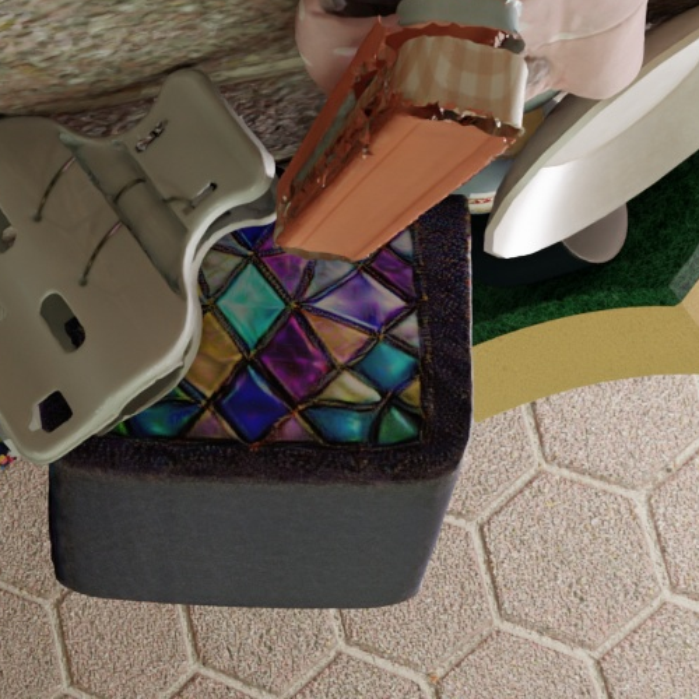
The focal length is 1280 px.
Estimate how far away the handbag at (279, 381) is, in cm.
60.7
